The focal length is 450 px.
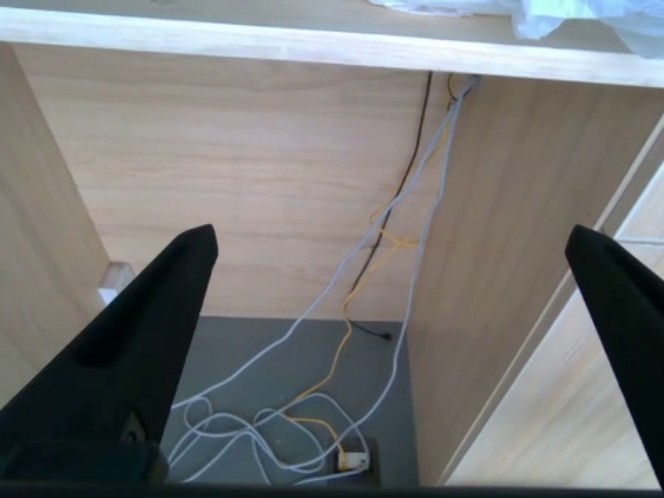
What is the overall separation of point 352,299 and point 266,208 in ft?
1.13

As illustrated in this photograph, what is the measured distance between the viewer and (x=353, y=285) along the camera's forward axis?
3.755ft

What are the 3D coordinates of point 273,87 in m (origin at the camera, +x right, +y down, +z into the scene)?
(-0.096, -0.271, 0.805)

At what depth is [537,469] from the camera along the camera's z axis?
0.72m

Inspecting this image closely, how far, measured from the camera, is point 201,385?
1132mm

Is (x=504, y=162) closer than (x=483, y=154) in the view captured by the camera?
Yes

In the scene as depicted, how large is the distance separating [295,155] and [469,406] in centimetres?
53.7

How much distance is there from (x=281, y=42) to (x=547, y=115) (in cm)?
34.6

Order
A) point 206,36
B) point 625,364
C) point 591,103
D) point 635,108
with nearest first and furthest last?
1. point 625,364
2. point 206,36
3. point 635,108
4. point 591,103

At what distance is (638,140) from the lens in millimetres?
329

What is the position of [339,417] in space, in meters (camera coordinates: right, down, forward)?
(0.021, 0.392, 1.075)

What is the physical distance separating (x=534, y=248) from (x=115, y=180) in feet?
2.64

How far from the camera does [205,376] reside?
3.757 feet

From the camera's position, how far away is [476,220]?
27.34 inches

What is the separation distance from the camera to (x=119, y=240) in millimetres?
1071

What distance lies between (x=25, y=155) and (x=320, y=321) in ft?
2.38

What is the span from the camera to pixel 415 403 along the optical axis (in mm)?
1071

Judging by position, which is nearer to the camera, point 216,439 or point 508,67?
point 508,67

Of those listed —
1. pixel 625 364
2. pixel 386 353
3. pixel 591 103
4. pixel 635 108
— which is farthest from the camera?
pixel 386 353

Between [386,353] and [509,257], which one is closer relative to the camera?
[509,257]

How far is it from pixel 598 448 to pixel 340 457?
1.782ft

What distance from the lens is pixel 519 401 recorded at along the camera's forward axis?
55.9 centimetres

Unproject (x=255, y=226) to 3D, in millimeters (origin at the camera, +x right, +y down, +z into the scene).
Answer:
(-161, -46, 1022)
